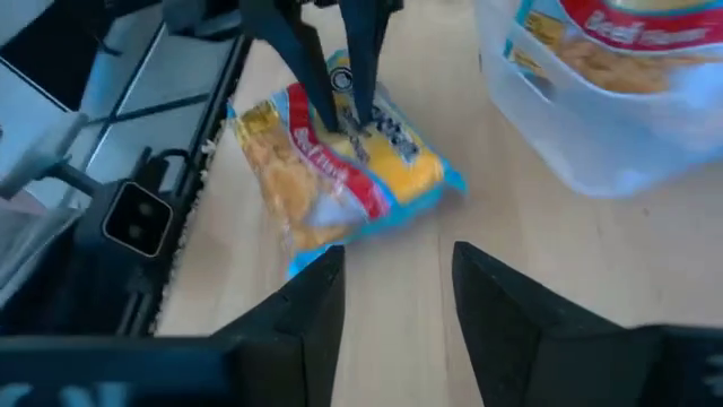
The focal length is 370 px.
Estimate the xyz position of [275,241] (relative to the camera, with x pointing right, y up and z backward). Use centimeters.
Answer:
(-6.0, -2.6, -25.3)

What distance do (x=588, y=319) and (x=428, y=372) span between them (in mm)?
134

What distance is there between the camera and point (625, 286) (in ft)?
0.572

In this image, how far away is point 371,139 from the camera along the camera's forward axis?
0.737 ft

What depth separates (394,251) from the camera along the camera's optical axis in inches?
8.71

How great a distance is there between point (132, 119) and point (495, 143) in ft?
7.123

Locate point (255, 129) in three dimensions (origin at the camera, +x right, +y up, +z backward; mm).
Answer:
(-70, 48, -242)

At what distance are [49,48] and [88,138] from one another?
807 millimetres

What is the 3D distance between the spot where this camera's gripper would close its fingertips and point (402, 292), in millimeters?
103

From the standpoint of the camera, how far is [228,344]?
36mm

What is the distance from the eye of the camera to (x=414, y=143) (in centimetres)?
22.0

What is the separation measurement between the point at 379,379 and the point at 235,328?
0.478 ft

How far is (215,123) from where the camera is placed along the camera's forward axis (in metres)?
0.350

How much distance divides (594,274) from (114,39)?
3.436 m

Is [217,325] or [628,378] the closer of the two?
[628,378]

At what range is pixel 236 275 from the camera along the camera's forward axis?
24.8 centimetres

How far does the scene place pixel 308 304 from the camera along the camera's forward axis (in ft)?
0.228

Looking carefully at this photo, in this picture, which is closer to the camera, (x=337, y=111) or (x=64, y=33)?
(x=337, y=111)

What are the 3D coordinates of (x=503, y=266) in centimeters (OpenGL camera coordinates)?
(3.4, -1.5, -8.8)

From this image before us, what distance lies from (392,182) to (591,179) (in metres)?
0.113

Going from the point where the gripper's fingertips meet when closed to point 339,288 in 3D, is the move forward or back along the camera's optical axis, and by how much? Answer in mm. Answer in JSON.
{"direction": "back", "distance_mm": 20}

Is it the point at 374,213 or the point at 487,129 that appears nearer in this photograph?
the point at 374,213

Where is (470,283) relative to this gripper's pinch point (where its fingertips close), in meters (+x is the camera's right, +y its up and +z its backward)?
(0.016, -0.001, 0.019)

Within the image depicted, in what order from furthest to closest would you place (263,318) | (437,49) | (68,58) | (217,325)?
(68,58), (437,49), (217,325), (263,318)

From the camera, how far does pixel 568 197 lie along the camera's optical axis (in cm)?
20.6

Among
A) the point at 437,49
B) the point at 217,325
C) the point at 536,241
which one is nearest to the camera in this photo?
the point at 536,241

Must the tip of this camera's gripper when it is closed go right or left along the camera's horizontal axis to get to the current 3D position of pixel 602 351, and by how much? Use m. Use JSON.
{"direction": "right", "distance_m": 0.022}
